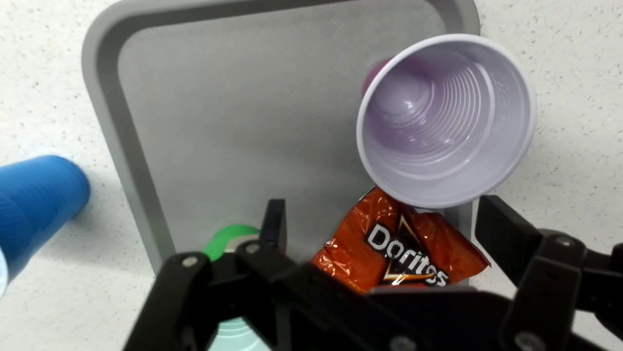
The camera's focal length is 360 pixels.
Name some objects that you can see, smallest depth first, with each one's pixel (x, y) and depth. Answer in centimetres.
1. blue plastic cup: [39, 195]; 26.7 cm
2. red Doritos bag: [382, 240]; 30.2 cm
3. gray tray: [208, 112]; 30.2 cm

